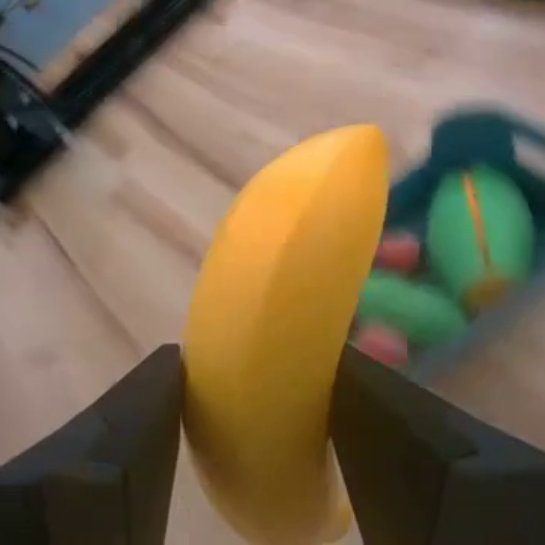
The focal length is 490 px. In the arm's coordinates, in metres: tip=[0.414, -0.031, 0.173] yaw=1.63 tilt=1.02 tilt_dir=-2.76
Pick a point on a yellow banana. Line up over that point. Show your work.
Yellow banana: pixel (295, 241)
Spot straight below the gripper: (256, 359)
Error right in the picture ≈ 0.020 m
Error up in the picture ≈ 0.005 m
Picture right, in the arm's axes = (cos(yaw), sin(yaw)) = (cos(1.63), sin(1.63)) = (-0.059, 0.998)
Picture up, in the arm's axes = (-sin(yaw), cos(yaw)) = (-0.998, -0.059)
Move = error right × picture right + error up × picture up = 0.020 × (-0.059, 0.998) + 0.005 × (-0.998, -0.059) = (-0.006, 0.020) m
Target = tip + move = (0.414, -0.031) + (-0.006, 0.020) = (0.408, -0.011) m
Length of the move = √((-0.006)² + 0.020²) = 0.021 m
Lined up before moving (within 0.02 m)? 0.021 ≥ 0.02, so no
